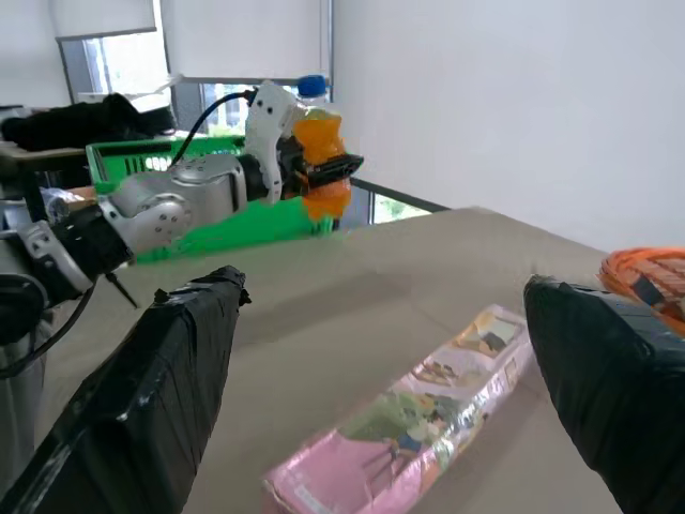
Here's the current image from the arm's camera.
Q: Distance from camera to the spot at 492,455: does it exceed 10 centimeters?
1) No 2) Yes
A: 2) Yes
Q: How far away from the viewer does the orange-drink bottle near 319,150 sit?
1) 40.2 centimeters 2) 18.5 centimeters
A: 1) 40.2 centimeters
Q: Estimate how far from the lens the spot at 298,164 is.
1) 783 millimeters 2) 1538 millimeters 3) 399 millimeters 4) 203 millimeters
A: 3) 399 millimeters
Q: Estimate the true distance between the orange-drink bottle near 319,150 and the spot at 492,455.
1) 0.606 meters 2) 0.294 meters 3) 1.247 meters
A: 2) 0.294 meters
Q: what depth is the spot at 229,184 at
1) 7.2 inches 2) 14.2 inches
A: 2) 14.2 inches
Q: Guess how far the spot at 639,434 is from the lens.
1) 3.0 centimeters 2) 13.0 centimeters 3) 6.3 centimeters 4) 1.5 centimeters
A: 3) 6.3 centimeters
